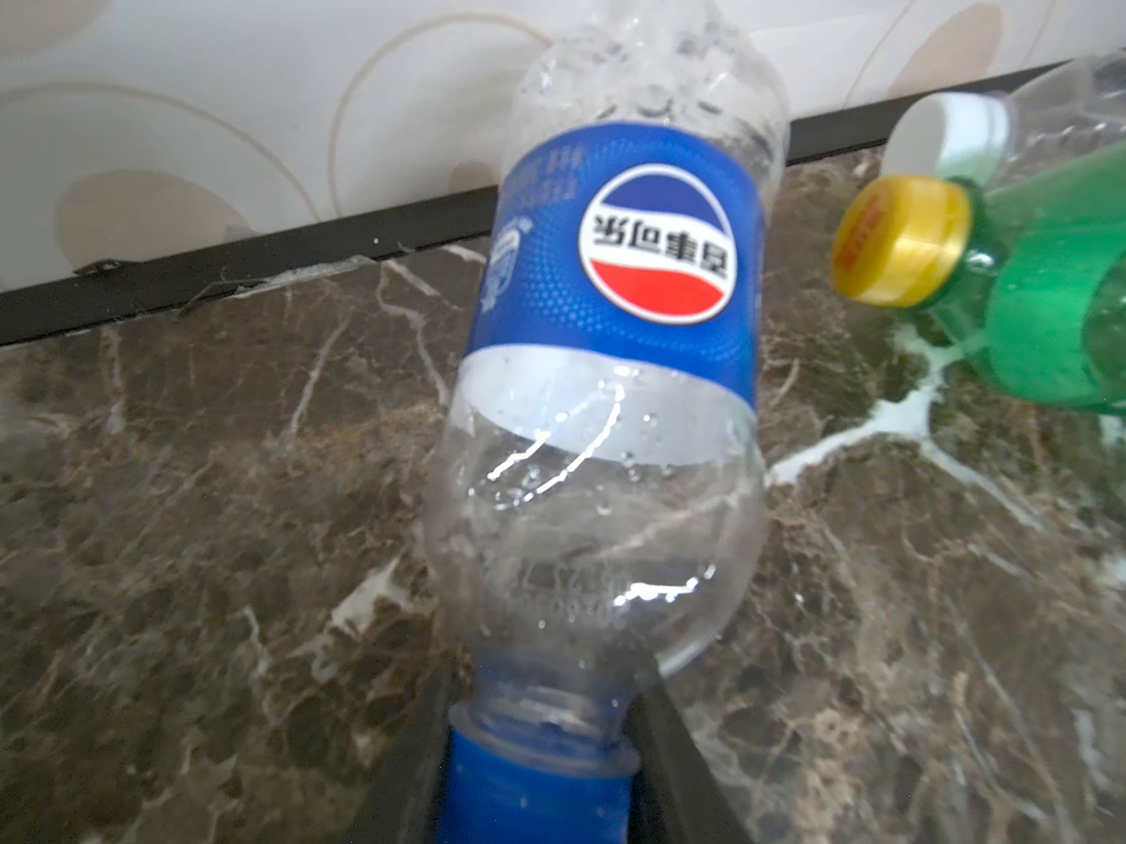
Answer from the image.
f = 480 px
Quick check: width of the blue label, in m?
About 0.051 m.
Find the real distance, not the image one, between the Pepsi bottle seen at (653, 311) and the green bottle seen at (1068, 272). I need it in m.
About 0.111 m.
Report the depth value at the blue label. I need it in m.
About 0.077 m.
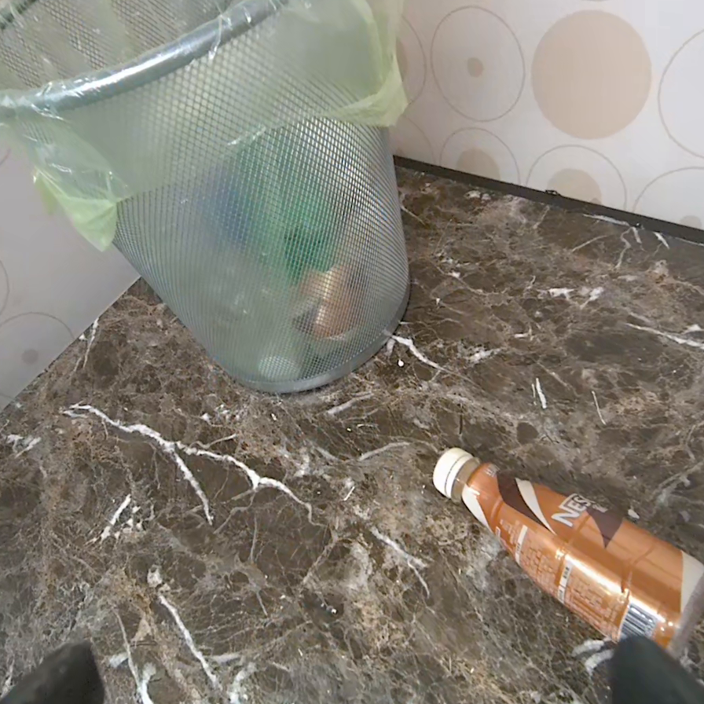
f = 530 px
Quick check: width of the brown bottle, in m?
About 0.054 m.
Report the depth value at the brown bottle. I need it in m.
About 0.275 m.
